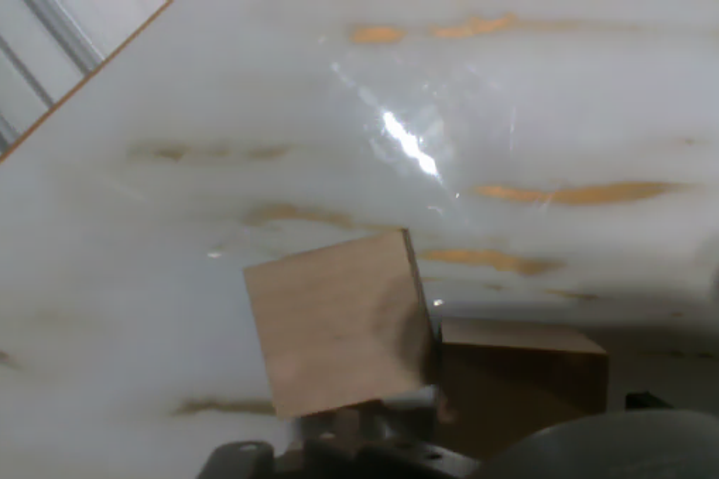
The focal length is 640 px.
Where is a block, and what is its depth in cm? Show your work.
Position in the image: (335, 296)
Edges: (261, 343), (426, 305)
Size in the image = sqrt((426 - 261)^2 + (343 - 305)^2) = 169 px
True size: about 5.2 cm
Depth = focal length * true size / size in the image = 640 * 5.2 / 169 = 19.7 cm
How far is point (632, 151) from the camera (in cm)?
23.0
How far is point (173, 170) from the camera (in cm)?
24.4
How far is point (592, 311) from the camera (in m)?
0.235
